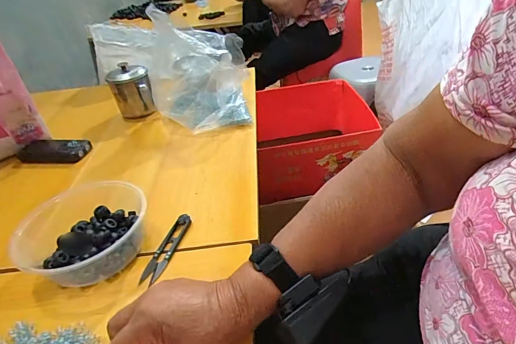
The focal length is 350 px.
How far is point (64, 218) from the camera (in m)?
0.382
